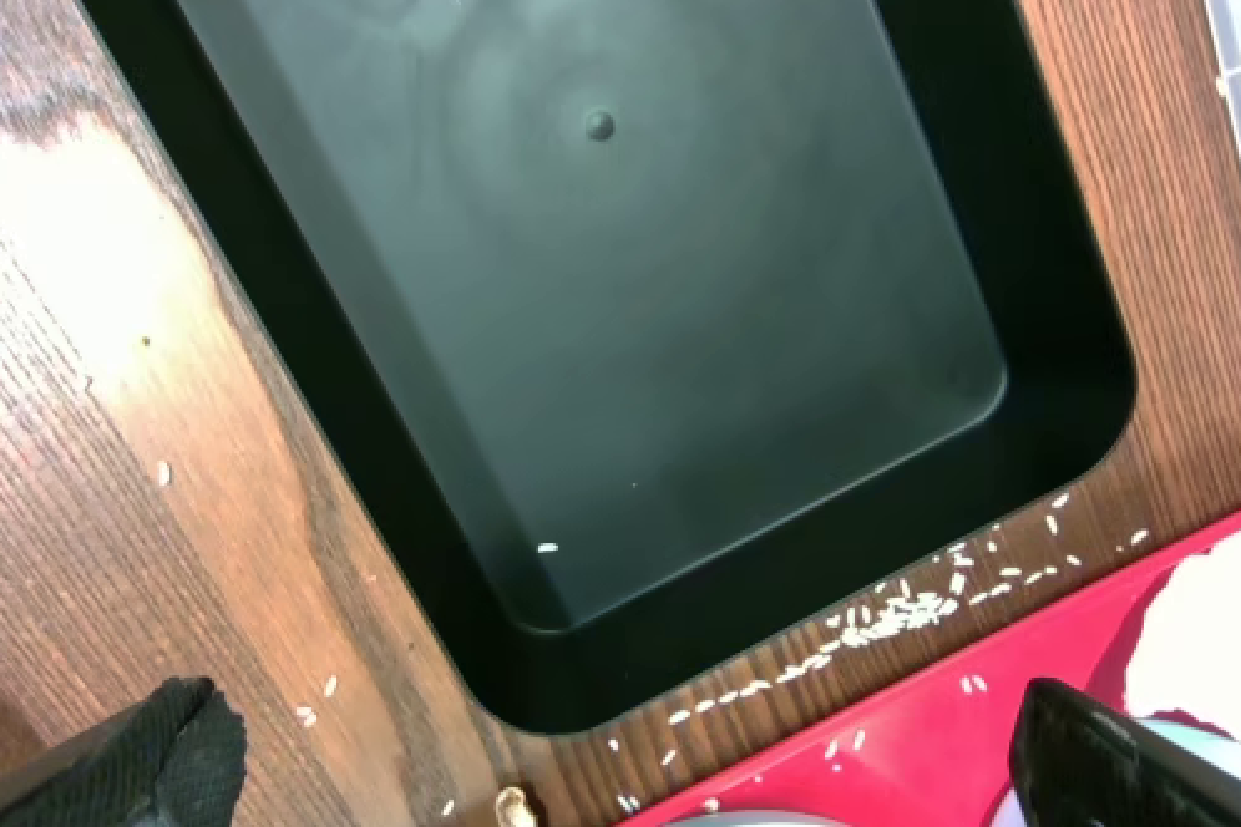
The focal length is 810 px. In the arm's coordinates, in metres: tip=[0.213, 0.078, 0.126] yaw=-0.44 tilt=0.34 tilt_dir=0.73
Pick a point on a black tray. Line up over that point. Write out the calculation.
Black tray: pixel (656, 242)
Spot straight below the gripper: (555, 486)
Offset right in the picture: about 0.028 m
Offset up in the picture: about 0.067 m
Picture right, in the arm's axes = (cos(yaw), sin(yaw)) = (cos(-0.44), sin(-0.44)) = (0.905, -0.426)
Picture up, in the arm's axes = (-sin(yaw), cos(yaw)) = (0.426, 0.905)
Move = offset right * picture right + offset up * picture up = 0.028 * (0.905, -0.426) + 0.067 * (0.426, 0.905) = (0.054, 0.049) m
Goal = tip + move = (0.213, 0.078) + (0.054, 0.049) = (0.267, 0.127) m
Distance to move = sqrt(0.054^2 + 0.049^2) = 0.073 m
Lined up before moving (within 0.02 m)? 0.073 >= 0.02, so no
